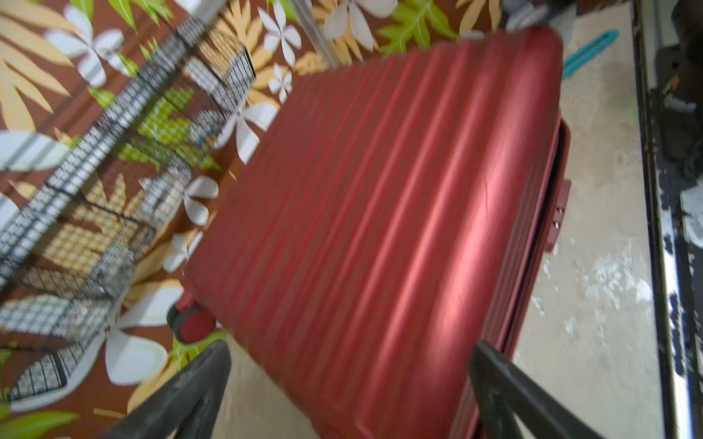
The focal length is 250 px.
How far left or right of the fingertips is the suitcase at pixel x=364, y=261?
0.013 meters to the right
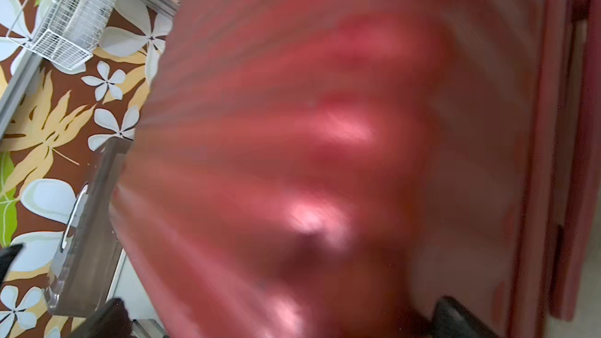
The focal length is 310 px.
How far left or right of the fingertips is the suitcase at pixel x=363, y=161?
0.027 meters to the right
